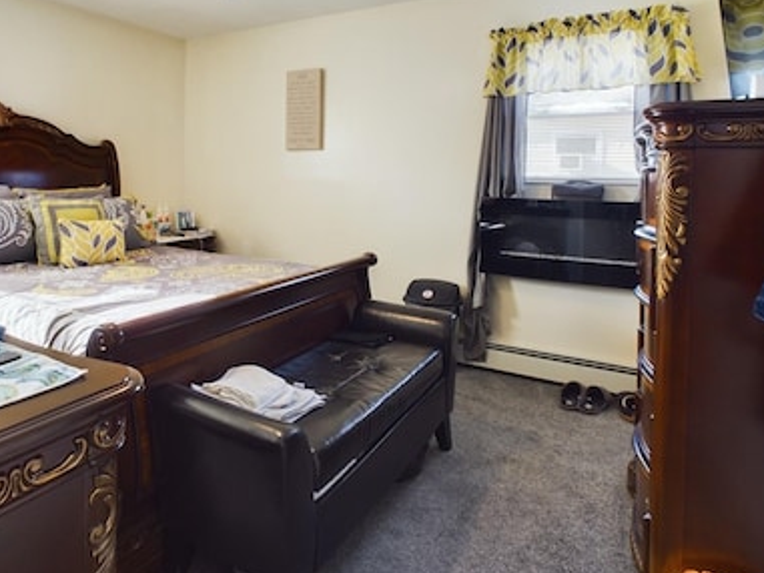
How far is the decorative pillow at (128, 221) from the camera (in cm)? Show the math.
Endpoints: (112, 196), (136, 250)
Real size ≈ 38.1 cm
Size in the image = √((136 − 112)² + (250 − 196)²) = 59 px
Focal length ≈ 600 px
Depth = focal length × real size ÷ size in the image = 600 × 38.1 ÷ 59 = 387.5 cm
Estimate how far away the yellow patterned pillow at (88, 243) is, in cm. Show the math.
Endpoints: (58, 243), (125, 243)
Real size ≈ 36.9 cm
Size in the image = 125 − 58 = 67 px
Depth = focal length × real size ÷ size in the image = 600 × 36.9 ÷ 67 = 330.4 cm
